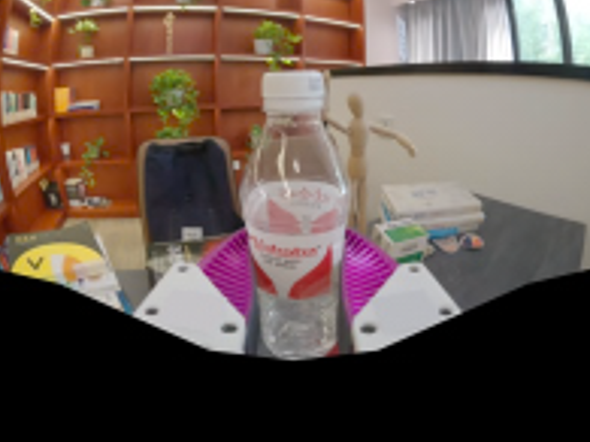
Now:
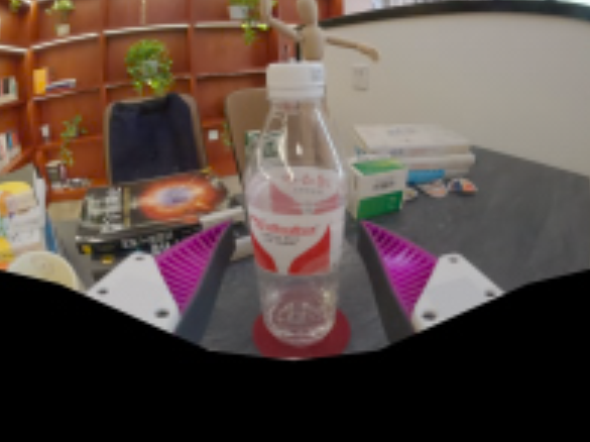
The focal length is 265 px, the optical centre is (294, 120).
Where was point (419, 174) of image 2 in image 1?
[436, 231]
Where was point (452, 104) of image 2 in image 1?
[469, 158]
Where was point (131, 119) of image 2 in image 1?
[167, 161]
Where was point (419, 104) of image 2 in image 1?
[439, 156]
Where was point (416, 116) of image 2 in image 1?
[435, 167]
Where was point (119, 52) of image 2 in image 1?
[144, 79]
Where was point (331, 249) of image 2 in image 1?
moved
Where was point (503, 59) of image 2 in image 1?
[518, 119]
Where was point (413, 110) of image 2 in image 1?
[433, 161]
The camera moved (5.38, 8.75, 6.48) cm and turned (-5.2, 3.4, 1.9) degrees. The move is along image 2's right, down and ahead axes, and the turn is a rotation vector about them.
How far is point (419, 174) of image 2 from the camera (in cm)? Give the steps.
In image 1: (436, 231)
Lens distortion: too large to triangulate
Depth ~ 45.2 cm
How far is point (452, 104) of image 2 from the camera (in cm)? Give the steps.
In image 1: (469, 158)
Lens distortion: too large to triangulate
Depth ~ 69.6 cm
